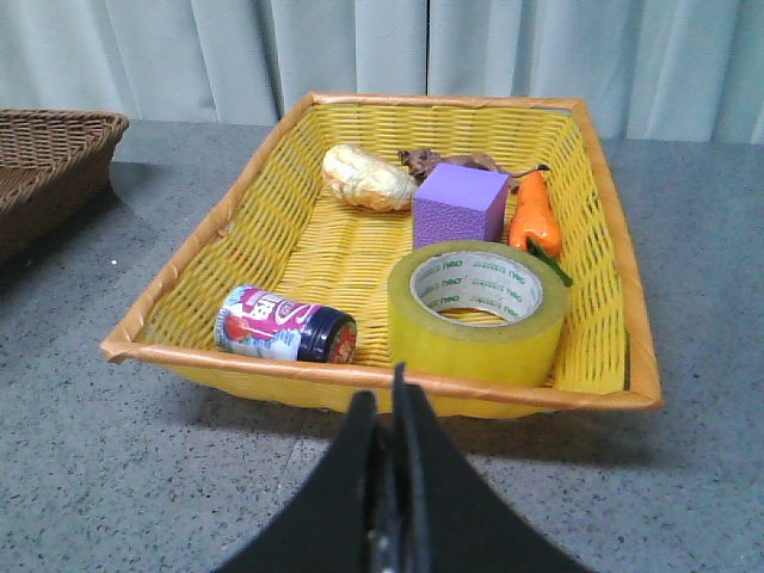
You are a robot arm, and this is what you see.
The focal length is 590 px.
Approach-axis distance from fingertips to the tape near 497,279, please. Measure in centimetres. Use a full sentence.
Measured along the approach axis, the fingertips are short of the tape near 497,279 by 28.0 centimetres.
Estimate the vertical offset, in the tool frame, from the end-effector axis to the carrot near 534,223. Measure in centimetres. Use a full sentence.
The up/down move of the end effector in its own frame that lines it up with the carrot near 534,223 is 5.2 centimetres down.
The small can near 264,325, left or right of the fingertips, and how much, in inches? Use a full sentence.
Relative to the jaws, the side-to-side position of the small can near 264,325 is 2.9 inches left.
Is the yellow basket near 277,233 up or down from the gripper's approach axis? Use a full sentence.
To aim directly at the yellow basket near 277,233, the end effector must shift, in its own frame, down.
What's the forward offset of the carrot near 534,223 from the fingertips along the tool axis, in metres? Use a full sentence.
The fingertips would draw level with the carrot near 534,223 after a forward move of 0.338 metres.
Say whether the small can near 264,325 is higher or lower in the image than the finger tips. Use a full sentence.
In the image, the small can near 264,325 appears higher than the finger tips.
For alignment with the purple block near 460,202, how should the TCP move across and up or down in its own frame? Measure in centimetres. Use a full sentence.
To line the gripper up with the purple block near 460,202 in its own frame, it should move 5.6 centimetres right and 3.5 centimetres down.
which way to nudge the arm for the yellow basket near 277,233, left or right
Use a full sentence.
For alignment with the yellow basket near 277,233, the direction of travel is left.
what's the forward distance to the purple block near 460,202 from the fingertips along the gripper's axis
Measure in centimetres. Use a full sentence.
The fingertips would draw level with the purple block near 460,202 after a forward move of 33.5 centimetres.
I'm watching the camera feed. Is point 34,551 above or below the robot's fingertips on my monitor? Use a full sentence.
In the photo, point 34,551 is below the robot's fingertips.
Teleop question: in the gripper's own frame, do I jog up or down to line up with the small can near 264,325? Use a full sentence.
To aim directly at the small can near 264,325, the end effector must shift, in its own frame, down.
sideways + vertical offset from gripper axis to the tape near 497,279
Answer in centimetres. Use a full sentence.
The in-plane displacement from the gripper axis to the tape near 497,279 amounts to 7.7 centimetres right and 7.6 centimetres down.
